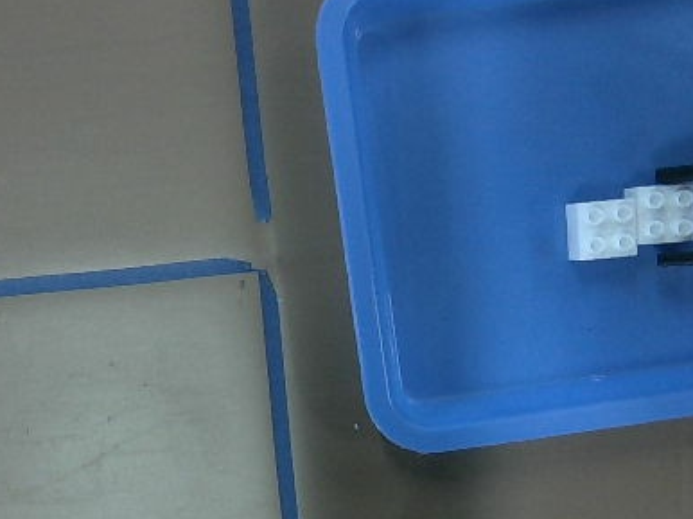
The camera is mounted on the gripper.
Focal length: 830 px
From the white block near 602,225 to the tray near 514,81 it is 3.7 in.
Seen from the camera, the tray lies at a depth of 18.6 in.
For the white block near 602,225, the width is 1.5 in.
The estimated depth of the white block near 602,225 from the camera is 18.2 in.
